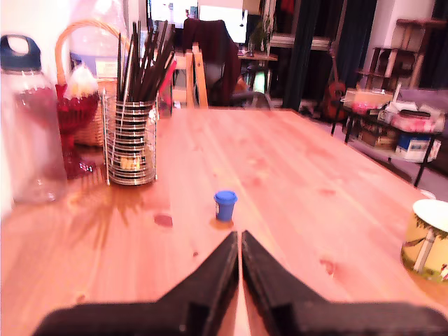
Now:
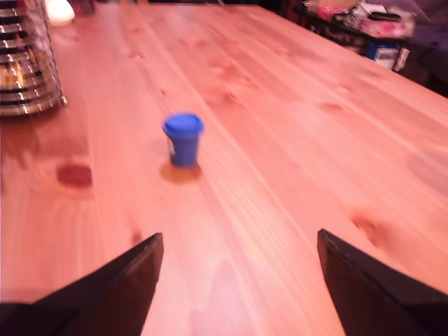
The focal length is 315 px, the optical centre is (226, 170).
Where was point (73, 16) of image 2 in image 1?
[158, 119]
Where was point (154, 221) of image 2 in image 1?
[205, 247]
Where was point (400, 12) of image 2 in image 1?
[430, 110]
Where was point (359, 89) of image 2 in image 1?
[352, 181]
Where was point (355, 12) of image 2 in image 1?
[386, 108]
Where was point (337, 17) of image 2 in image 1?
[371, 112]
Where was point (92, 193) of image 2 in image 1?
[172, 230]
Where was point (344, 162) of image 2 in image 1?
[325, 227]
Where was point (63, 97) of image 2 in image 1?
[156, 175]
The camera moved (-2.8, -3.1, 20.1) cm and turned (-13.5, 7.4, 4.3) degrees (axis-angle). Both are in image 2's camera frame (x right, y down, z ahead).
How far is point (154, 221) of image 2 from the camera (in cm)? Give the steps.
Match in image 1: (205, 247)
Lens distortion: small
With the camera's turn undone = (205, 247) rotated by (13.5, -7.4, -4.3) degrees = (168, 175)
Shift in y = 175 - 221 = -46 px
Pixels from centre = 175 - 170 = 5 px
Depth = (focal length * move down - pixels from centre * move ahead) / shift = (315 * (-3.1) - 5 * 20.1) / (-46) = (-976.5 - 100.5) / (-46) = -1077 / (-46) = 23.4 cm
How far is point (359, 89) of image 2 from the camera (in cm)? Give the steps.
Match in image 1: (352, 181)
Lens distortion: small
With the camera's turn undone = (352, 181) rotated by (13.5, -7.4, -4.3) degrees = (307, 99)
Shift in x = 307 - 359 = -52 px
Pixels from centre = 307 - 226 = 81 px
Depth = (focal length * move right - pixels from centre * move ahead) / shift = (315 * (-2.8) - 81 * 20.1) / (-52) = (-882 - 1628.1) / (-52) = -2510.1 / (-52) = 48.3 cm
